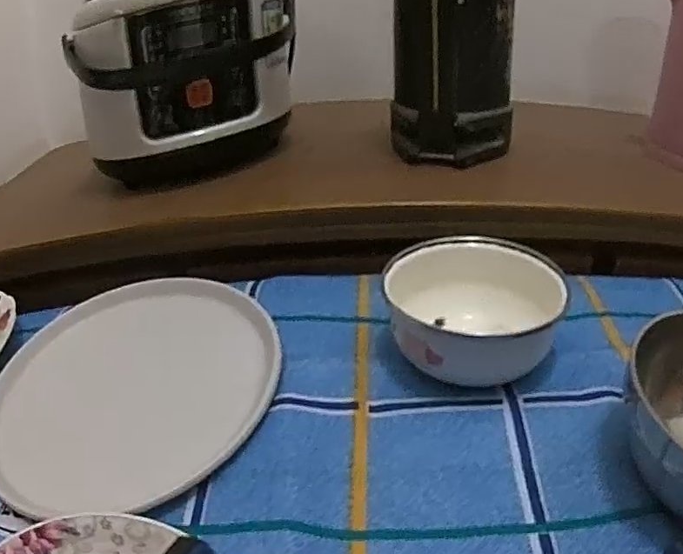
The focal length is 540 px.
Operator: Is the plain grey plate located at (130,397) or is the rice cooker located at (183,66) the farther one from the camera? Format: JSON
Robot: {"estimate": "rice cooker"}
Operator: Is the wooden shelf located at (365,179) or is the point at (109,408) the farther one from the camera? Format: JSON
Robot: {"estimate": "wooden shelf located at (365,179)"}
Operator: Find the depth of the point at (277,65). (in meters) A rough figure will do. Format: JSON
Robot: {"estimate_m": 0.48}
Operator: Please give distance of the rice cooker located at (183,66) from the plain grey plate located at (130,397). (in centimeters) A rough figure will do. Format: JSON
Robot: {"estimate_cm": 27}
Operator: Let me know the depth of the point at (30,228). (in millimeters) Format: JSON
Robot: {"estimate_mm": 457}
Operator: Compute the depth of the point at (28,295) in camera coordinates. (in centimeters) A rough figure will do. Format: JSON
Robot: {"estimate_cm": 44}
